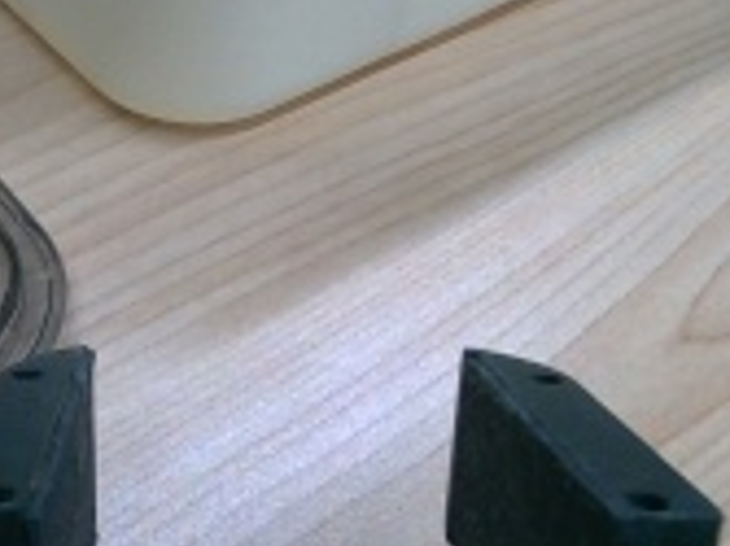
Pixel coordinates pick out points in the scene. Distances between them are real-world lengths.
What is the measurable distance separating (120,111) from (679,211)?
10.9 centimetres

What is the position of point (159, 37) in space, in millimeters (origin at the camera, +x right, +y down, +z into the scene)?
(-36, -42, 168)

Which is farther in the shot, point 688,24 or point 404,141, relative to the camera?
point 688,24

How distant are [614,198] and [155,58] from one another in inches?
3.54

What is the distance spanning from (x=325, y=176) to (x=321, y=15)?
2.9cm

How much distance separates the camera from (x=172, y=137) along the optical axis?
18.5 centimetres

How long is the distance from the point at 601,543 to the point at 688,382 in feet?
0.314

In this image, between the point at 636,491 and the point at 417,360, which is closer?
the point at 636,491

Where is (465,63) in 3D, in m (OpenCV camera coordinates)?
(0.020, -0.045, 0.217)

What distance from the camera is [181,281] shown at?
160mm

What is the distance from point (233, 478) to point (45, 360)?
50 mm

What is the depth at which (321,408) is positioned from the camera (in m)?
0.147

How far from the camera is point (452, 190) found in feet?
0.615

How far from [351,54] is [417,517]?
0.326 ft

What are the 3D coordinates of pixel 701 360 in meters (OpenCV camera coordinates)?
(0.054, 0.015, 0.168)

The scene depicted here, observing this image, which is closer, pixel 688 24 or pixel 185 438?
pixel 185 438

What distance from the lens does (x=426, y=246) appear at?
17.6 cm

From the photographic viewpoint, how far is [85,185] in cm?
17.2

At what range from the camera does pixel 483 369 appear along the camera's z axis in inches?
3.91

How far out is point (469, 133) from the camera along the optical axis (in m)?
0.201

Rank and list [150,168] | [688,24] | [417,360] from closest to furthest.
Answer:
[417,360] < [150,168] < [688,24]

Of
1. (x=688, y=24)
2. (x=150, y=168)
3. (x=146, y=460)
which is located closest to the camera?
(x=146, y=460)

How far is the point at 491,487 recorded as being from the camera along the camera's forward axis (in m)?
0.094
